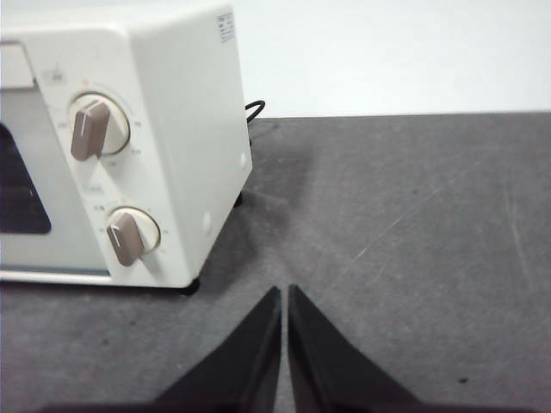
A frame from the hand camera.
Operator: which is nearer, pixel (419, 192) or pixel (145, 339)
A) pixel (419, 192)
B) pixel (145, 339)
Robot: B)
Operator: which is nearer, pixel (363, 70) or pixel (504, 216)
A) pixel (363, 70)
B) pixel (504, 216)
Robot: B)
Operator: which is nearer, pixel (431, 281) or pixel (272, 390)
A) pixel (272, 390)
B) pixel (431, 281)
Robot: A)
Operator: Find the distance between pixel (120, 224) and the camera.
A) 24.7 cm
B) 47.6 cm
Robot: A)
Operator: Quick check: how far is pixel (363, 70) from pixel (504, 216)?
A) 36.5 cm
B) 21.5 cm
Robot: A)
